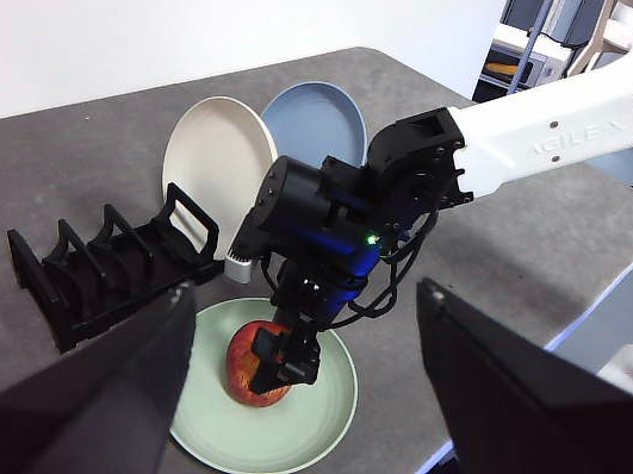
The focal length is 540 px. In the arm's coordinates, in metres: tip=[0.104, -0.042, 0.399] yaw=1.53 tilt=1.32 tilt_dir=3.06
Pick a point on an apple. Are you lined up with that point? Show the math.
Apple: pixel (239, 367)
Where the gripper would land if lowered straight down: below the picture
Offset right in the picture ≈ -0.013 m
Offset up in the picture ≈ 0.233 m
Picture right, in the arm's axes = (cos(yaw), sin(yaw)) = (cos(1.53), sin(1.53)) = (0.041, 0.999)
Picture up, in the arm's axes = (-sin(yaw), cos(yaw)) = (-0.999, 0.041)
Move = offset right × picture right + offset up × picture up = -0.013 × (0.041, 0.999) + 0.233 × (-0.999, 0.041) = (-0.233, -0.003) m
New position = tip + move = (0.104, -0.042) + (-0.233, -0.003) = (-0.129, -0.045) m
Length of the move = √((-0.233)² + (-0.003)²) = 0.233 m
Lined up (within 0.02 m)? 0.233 ≥ 0.02, so no
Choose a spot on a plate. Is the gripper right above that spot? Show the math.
Plate: pixel (322, 431)
Where the gripper would land if lowered straight down: below the picture
Offset right in the picture ≈ 0.074 m
Offset up in the picture ≈ 0.202 m
Picture right, in the arm's axes = (cos(yaw), sin(yaw)) = (cos(1.53), sin(1.53)) = (0.041, 0.999)
Picture up, in the arm's axes = (-sin(yaw), cos(yaw)) = (-0.999, 0.041)
Move = offset right × picture right + offset up × picture up = 0.074 × (0.041, 0.999) + 0.202 × (-0.999, 0.041) = (-0.199, 0.082) m
New position = tip + move = (0.104, -0.042) + (-0.199, 0.082) = (-0.095, 0.040) m
Length of the move = √((-0.199)² + 0.082²) = 0.215 m
Lined up (within 0.02 m)? 0.215 ≥ 0.02, so no
